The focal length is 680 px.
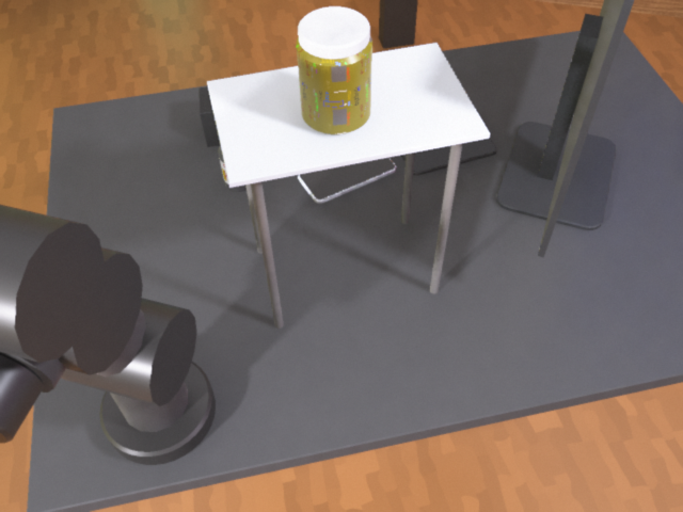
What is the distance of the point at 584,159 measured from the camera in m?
1.156

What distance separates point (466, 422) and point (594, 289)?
0.293 metres

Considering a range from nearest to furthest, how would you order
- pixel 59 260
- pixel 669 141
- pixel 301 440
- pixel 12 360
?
pixel 59 260 < pixel 12 360 < pixel 301 440 < pixel 669 141

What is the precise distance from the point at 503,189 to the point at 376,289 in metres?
0.287

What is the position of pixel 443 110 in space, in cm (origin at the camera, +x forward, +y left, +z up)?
(77.7, -11.6, 16.6)

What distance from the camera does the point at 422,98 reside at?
79.1 centimetres

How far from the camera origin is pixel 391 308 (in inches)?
38.83

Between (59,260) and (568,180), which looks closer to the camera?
(59,260)

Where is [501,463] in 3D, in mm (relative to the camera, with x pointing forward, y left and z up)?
(1803, -422, -549)

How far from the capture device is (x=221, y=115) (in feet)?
2.552

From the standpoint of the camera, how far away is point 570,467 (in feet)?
5.881

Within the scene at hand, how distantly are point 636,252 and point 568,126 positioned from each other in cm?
21.9

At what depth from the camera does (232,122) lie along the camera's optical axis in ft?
2.528

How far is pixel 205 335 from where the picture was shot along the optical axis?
37.93 inches

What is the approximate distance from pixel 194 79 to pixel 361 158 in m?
2.282

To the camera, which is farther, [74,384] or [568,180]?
[74,384]

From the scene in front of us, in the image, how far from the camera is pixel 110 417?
0.850 metres

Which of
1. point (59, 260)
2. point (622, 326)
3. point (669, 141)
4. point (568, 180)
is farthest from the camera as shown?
point (669, 141)

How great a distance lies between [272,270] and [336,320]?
0.515 feet

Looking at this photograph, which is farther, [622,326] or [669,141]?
[669,141]

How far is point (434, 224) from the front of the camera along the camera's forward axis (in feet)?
3.558

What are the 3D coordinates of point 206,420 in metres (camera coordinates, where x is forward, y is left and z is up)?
(0.852, 0.169, -0.206)

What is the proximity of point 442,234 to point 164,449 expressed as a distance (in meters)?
0.440
